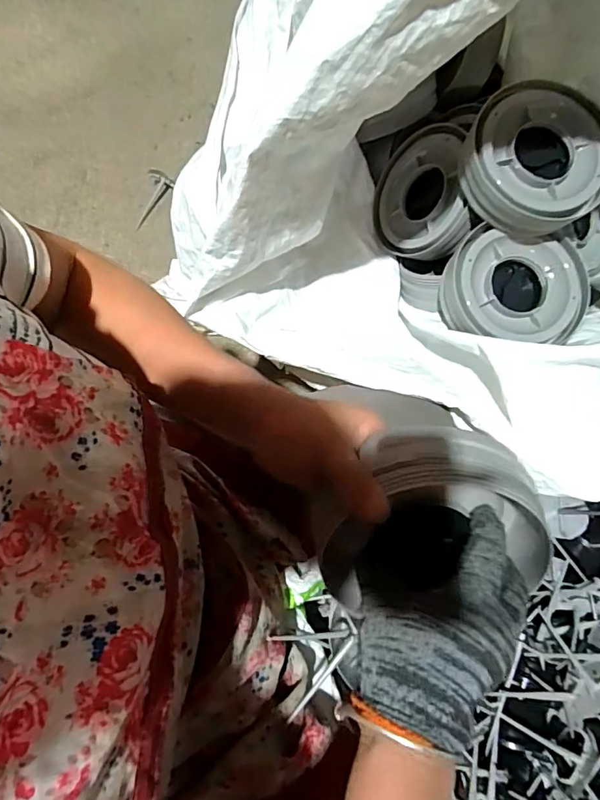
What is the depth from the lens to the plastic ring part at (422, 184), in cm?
63.2
